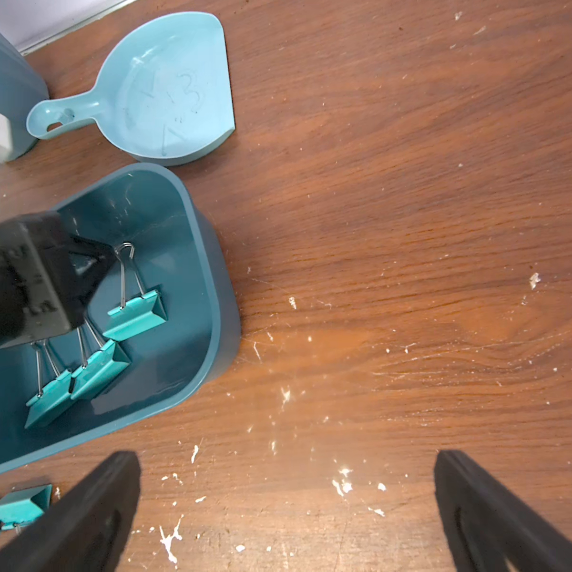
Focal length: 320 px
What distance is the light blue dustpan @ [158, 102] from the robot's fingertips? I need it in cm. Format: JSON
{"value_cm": 34.2}
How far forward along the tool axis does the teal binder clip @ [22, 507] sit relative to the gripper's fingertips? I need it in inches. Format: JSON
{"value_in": 4.2}
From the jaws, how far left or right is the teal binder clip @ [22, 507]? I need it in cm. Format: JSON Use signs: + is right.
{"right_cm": -21.9}
